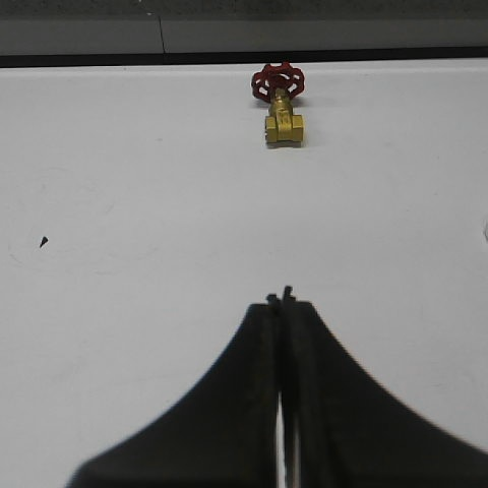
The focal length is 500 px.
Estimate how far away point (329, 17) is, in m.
0.52
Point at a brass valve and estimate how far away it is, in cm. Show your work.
Position in the image: (278, 85)
Endpoints: (278, 66), (278, 141)
Span in pixels = 141 - 66 = 75 px
Physical span ~ 7.3 cm
Depth = focal length * physical span / span in pixels = 500 * 7.3 / 75 = 48.7 cm
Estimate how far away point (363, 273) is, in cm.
37.8
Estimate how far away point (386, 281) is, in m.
0.38
